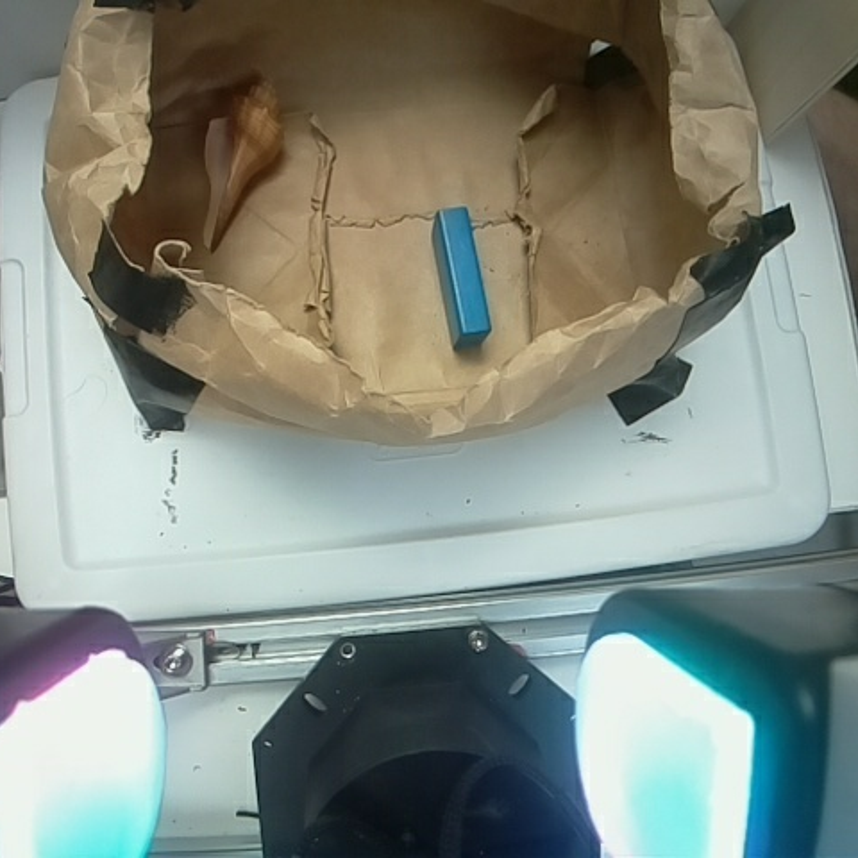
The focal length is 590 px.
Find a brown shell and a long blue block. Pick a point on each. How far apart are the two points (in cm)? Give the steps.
Brown shell: at (236, 151), depth: about 28.5 cm
Long blue block: at (463, 272), depth: about 27.5 cm
Gap in the image plane: about 12.6 cm
Depth gap = 28.5 - 27.5 = 1.0 cm
Distance = sqrt(gap in the image plane^2 + depth gap^2) = sqrt(12.6^2 + 1.0^2) = 12.6 cm
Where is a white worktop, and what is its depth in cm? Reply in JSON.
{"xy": [394, 510], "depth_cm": 28.6}
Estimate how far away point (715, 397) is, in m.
0.29
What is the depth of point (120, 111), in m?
0.20
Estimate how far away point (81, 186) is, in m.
0.19
